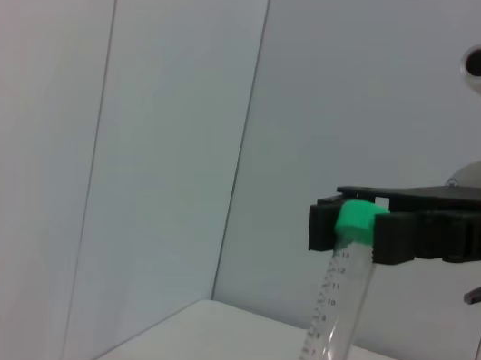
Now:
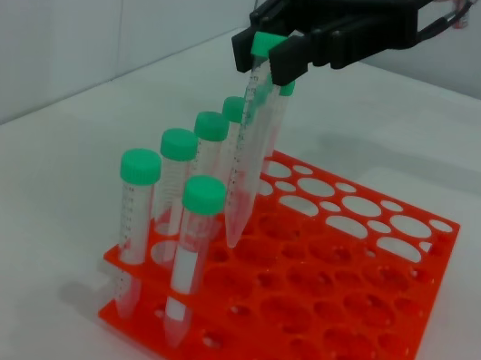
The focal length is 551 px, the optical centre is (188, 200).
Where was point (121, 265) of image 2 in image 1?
out of view
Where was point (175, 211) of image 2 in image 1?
out of view
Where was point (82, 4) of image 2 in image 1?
[21, 306]
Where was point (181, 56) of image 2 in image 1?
[138, 341]
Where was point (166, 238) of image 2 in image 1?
out of view
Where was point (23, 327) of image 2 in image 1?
out of view
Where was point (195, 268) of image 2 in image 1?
out of view
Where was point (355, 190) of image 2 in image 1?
out of view
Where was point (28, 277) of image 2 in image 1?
out of view
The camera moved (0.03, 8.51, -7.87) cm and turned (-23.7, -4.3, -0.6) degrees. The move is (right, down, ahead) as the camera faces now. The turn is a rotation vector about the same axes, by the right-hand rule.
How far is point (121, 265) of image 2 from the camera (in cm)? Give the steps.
Match in image 1: out of view, so can't triangulate
Estimated depth ≈ 30.5 cm
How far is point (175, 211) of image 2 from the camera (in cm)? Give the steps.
Match in image 1: out of view, so can't triangulate
Estimated depth ≈ 32.6 cm
